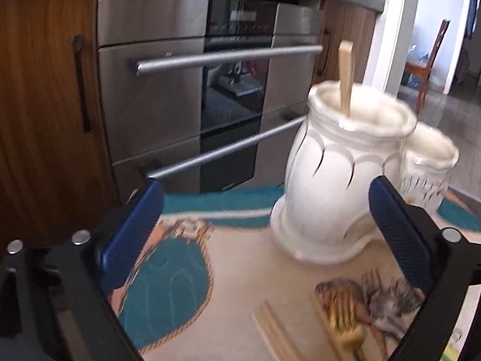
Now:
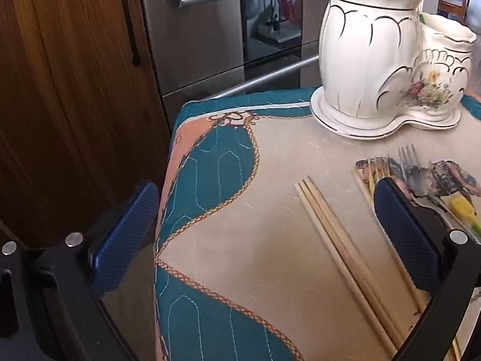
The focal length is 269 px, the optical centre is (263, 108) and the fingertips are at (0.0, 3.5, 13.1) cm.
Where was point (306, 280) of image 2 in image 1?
out of view
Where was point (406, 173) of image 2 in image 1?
[367, 296]
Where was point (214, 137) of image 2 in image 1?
[165, 253]
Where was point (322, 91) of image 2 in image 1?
[285, 205]
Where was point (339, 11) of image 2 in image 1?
[317, 144]
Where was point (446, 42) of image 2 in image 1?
[427, 169]
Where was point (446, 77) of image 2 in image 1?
[421, 201]
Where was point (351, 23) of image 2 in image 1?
[329, 160]
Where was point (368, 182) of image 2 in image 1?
[328, 308]
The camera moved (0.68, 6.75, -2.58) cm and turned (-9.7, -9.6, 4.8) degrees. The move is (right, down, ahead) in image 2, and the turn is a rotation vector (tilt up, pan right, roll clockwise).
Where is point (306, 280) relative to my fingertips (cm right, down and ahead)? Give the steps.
In image 1: out of view, so can't triangulate
Depth by eye ≈ 14.7 cm
Right of the camera ≈ 2.8 cm
Down from the camera ≈ 11.1 cm
Offset = (right, down, depth) − fingertips = (2.8, 11.1, 14.7) − (0.0, 3.5, 13.1) = (2.8, 7.6, 1.6) cm
Between the fingers? no
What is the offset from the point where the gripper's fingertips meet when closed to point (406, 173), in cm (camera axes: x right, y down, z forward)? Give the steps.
In image 1: (367, 296)
Lens distortion: too large to triangulate
Depth by eye ≈ 21.8 cm
Right of the camera ≈ 13.2 cm
Down from the camera ≈ 6.0 cm
Offset = (right, down, depth) − fingertips = (13.2, 6.0, 21.8) − (0.0, 3.5, 13.1) = (13.2, 2.5, 8.7) cm
Between the fingers? no
